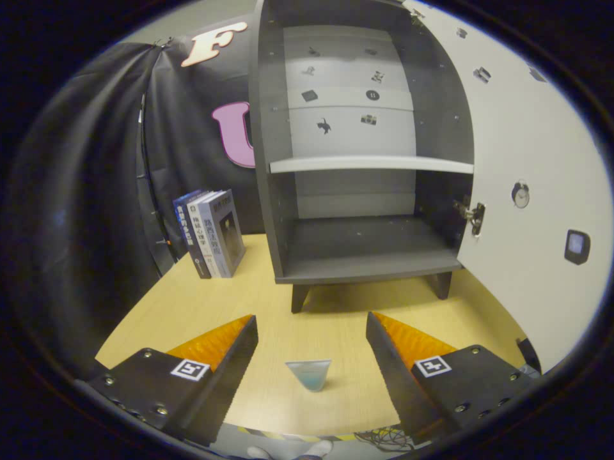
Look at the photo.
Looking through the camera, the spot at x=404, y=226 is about 22.5 inches away.
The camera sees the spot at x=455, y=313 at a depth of 14.0 inches.
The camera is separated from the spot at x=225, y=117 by 23.3 inches.
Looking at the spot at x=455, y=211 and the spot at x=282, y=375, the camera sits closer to the spot at x=282, y=375.
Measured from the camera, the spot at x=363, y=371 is 10.6 inches away.
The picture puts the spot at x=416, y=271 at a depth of 14.8 inches.
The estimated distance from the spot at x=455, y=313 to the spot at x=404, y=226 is 12.6 inches.
